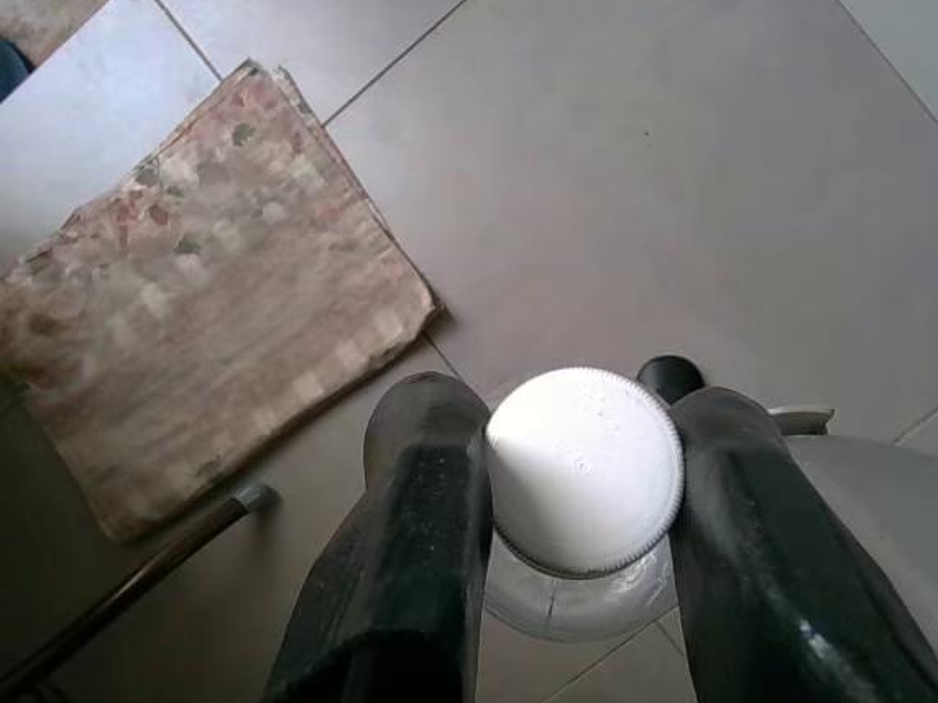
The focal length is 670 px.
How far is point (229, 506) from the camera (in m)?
0.651
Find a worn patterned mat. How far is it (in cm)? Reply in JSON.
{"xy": [197, 299], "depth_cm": 67.6}
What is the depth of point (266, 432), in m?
0.674
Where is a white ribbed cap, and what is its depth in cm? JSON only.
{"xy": [585, 468], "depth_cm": 8.5}
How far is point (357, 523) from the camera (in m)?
0.067
